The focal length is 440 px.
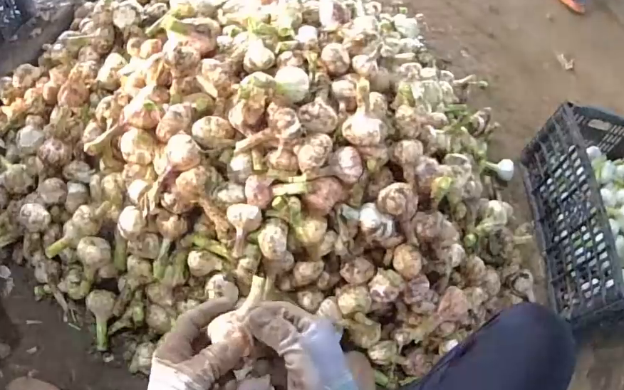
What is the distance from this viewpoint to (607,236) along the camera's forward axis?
2.150 feet

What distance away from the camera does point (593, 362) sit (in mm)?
705

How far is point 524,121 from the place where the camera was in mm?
1086

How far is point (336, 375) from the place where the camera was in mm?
354

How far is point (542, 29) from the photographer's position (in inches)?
50.73

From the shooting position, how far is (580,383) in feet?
2.270

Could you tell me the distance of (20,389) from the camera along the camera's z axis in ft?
1.641
